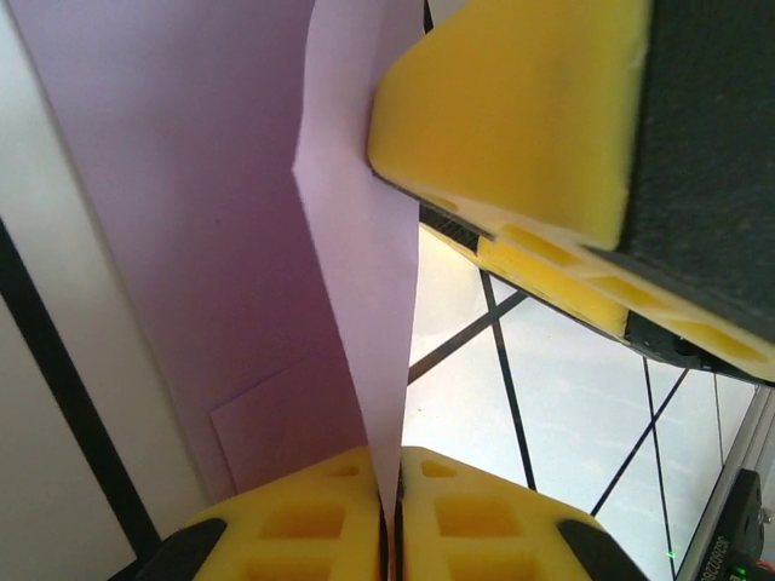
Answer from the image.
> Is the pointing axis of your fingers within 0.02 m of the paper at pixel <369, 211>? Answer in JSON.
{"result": false}
